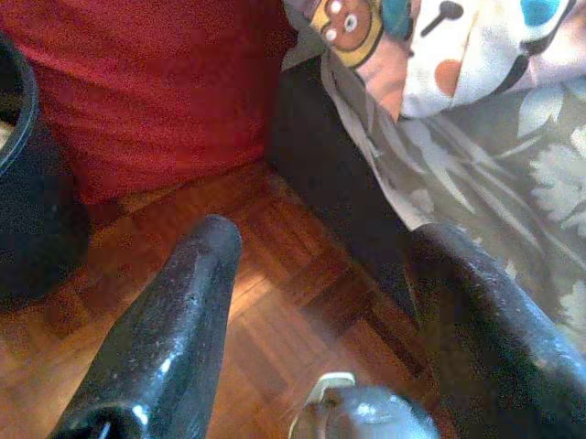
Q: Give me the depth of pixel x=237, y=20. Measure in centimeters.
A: Its depth is about 47.3 centimeters.
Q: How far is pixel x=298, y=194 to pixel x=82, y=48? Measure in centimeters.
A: About 38.6 centimeters apart.
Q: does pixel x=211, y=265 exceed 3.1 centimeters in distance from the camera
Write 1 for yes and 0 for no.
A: 1
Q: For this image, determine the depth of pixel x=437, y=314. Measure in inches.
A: Around 3.3 inches.
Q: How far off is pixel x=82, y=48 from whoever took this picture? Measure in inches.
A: Estimated at 15.3 inches.
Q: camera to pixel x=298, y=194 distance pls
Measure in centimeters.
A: Somewhere near 66.6 centimeters.
